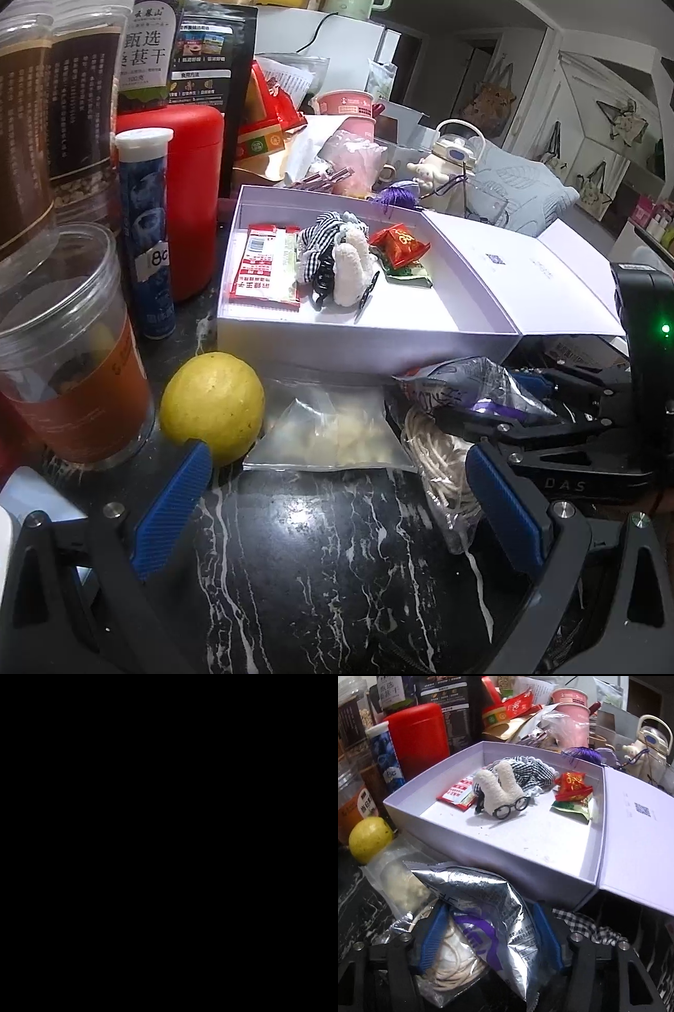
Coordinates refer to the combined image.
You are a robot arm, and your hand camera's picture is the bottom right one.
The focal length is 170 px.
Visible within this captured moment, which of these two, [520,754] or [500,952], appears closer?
[500,952]

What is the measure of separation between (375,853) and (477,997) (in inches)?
6.65

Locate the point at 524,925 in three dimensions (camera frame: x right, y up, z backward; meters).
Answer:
(0.011, -0.046, -0.089)

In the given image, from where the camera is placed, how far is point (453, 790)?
0.246 m

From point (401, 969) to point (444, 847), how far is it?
4.41 inches

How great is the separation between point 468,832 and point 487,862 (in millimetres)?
79

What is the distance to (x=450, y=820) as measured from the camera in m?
0.211

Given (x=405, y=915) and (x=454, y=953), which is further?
(x=405, y=915)

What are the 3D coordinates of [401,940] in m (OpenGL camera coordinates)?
(-0.050, -0.046, -0.062)

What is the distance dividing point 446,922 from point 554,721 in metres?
0.306

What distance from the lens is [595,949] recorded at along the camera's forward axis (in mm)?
61

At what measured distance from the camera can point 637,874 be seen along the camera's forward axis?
0.289ft

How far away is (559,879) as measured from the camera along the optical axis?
0.333 ft

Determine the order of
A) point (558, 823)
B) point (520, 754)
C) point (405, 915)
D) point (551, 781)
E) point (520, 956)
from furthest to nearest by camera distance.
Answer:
point (520, 754) > point (551, 781) > point (558, 823) > point (405, 915) > point (520, 956)

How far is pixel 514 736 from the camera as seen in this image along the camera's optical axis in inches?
11.42

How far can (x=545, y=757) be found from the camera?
0.251 metres

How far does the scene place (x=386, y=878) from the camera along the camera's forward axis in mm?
125
